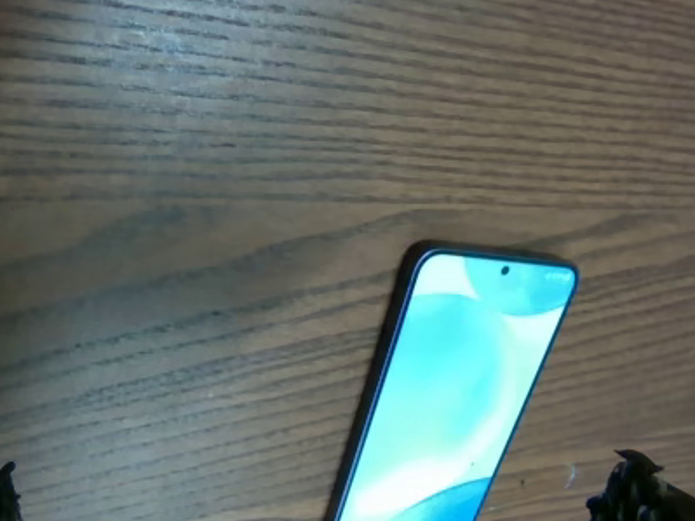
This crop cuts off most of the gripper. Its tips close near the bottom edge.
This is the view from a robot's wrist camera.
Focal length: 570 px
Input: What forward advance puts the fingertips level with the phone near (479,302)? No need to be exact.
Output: 11cm
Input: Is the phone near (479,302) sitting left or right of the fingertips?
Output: right
